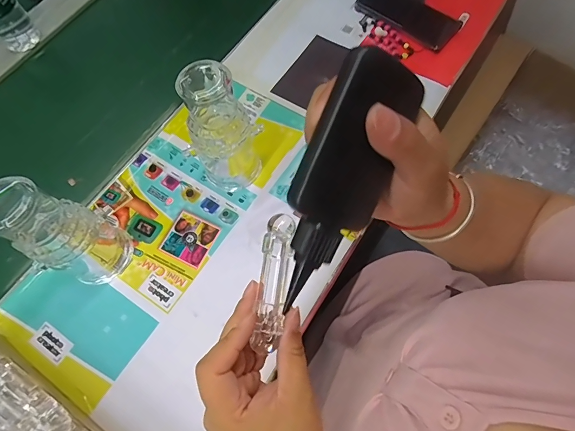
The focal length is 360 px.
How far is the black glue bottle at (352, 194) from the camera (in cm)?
20.2
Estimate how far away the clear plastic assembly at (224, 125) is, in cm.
42.2
